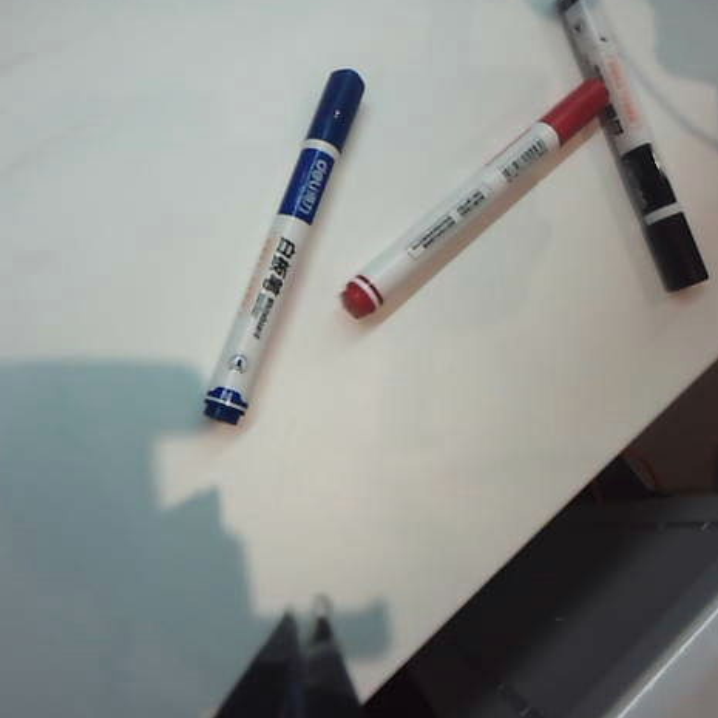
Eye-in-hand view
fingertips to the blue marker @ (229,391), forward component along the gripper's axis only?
Something like 14.7 centimeters.
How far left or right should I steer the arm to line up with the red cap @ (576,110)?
9.3 centimeters to the right, roughly.
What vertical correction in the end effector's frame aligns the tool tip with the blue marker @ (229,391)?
You'd move 4.9 centimeters down.
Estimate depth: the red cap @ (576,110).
Looks like 29.6 centimeters.
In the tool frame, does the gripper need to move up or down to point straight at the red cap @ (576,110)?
Move up.
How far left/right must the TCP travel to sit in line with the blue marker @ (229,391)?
Best guess: 4.2 centimeters to the left.
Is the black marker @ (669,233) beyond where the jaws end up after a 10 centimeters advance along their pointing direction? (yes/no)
yes
